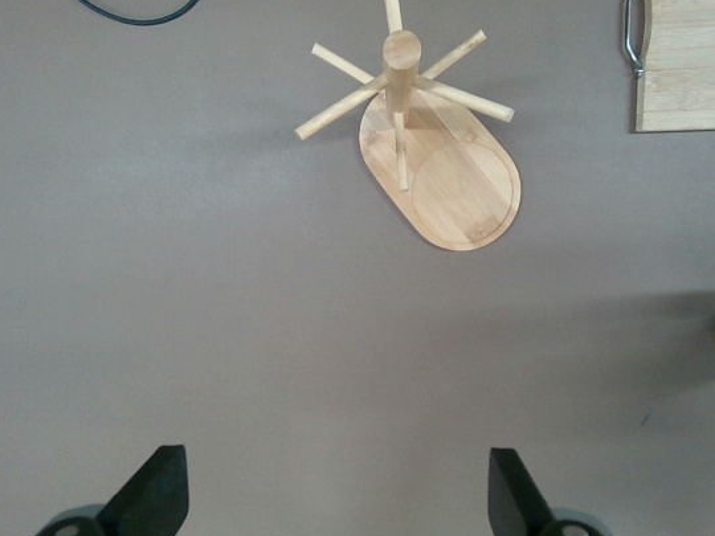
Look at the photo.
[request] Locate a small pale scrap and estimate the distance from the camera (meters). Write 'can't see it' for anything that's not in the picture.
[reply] can't see it
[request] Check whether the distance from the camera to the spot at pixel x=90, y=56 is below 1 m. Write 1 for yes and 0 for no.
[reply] 1
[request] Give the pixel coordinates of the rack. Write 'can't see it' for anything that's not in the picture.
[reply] x=438, y=159
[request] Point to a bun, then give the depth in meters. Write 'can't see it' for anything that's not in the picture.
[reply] can't see it
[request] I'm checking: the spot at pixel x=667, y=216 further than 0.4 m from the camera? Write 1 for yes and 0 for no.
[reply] 1
